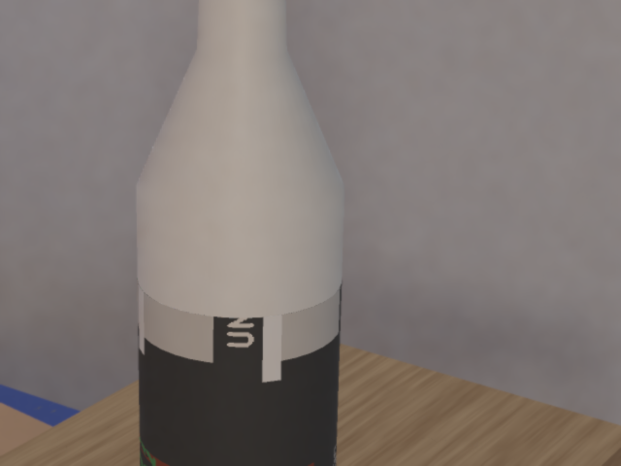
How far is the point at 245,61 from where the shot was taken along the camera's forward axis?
58.4cm

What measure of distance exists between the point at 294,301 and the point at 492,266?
72.8 cm

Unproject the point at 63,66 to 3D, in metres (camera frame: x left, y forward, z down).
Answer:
(0.218, 1.490, -0.147)

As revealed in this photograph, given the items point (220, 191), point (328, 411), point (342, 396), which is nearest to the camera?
point (220, 191)

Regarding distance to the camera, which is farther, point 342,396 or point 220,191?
point 342,396

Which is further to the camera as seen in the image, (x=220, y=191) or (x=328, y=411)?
(x=328, y=411)

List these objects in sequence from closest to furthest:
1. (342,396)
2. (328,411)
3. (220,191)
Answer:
(220,191), (328,411), (342,396)

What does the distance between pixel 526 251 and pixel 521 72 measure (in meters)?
0.140

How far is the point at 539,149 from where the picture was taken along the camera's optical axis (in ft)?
4.135

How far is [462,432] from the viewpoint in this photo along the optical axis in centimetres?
84.2

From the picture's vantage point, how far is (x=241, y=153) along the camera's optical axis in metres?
0.582

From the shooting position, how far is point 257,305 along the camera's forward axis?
0.593 meters

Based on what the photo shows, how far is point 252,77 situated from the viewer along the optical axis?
0.584 m

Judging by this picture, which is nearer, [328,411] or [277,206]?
[277,206]

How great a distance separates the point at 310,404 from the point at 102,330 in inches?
37.79

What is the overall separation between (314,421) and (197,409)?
4.5 centimetres

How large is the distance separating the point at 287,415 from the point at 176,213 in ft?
0.283

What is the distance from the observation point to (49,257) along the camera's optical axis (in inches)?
61.74

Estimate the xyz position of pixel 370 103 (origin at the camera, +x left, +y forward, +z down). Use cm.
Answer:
(-4.7, 132.9, -10.2)

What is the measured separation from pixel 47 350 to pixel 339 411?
0.791m

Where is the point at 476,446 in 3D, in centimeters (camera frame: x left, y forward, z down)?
(-8.2, 82.8, 10.4)

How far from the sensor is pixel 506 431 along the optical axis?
33.21 inches

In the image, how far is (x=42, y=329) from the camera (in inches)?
63.01
